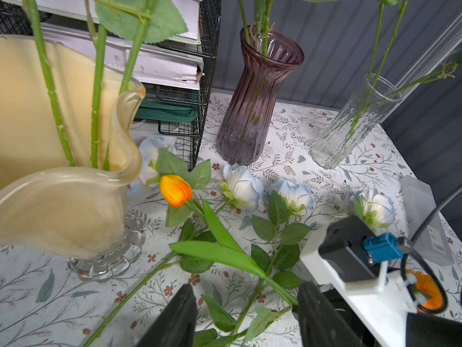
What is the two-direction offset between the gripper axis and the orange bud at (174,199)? The sideways and vertical offset from the gripper's axis to the orange bud at (174,199) is 8.7 centimetres to the left and 4.6 centimetres down.
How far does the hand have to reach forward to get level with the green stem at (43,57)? Approx. 9.0 centimetres.
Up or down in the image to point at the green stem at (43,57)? Head up to aim at the green stem at (43,57).
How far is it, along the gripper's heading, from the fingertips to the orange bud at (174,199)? Looks like 14.9 centimetres.
